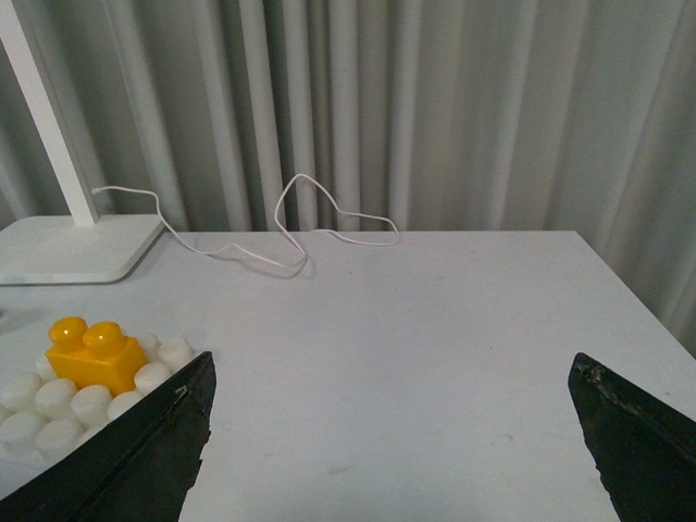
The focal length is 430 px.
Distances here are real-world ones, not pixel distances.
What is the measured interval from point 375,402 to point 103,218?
0.492 m

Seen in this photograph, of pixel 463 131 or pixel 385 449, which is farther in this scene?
pixel 463 131

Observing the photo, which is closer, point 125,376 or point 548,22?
point 125,376

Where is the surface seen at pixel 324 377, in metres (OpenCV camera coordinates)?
(-0.020, 0.095, 0.368)

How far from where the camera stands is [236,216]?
63.4 centimetres

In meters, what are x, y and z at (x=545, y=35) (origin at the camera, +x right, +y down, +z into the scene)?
(0.236, -0.276, 0.513)

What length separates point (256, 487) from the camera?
0.933 ft

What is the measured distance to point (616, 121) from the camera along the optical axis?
551 mm

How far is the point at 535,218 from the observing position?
637 millimetres

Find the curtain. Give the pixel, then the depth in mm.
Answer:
[435, 109], 559 mm

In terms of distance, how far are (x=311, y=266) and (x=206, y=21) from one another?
1.017ft

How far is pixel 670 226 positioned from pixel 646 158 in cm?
11.1

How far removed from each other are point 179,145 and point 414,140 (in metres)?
0.325

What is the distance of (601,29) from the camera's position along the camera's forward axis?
1.673 feet

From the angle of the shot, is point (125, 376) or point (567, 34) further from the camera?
point (567, 34)

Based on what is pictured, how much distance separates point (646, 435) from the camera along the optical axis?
77mm

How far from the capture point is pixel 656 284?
64.6 centimetres

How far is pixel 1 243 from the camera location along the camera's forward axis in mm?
555
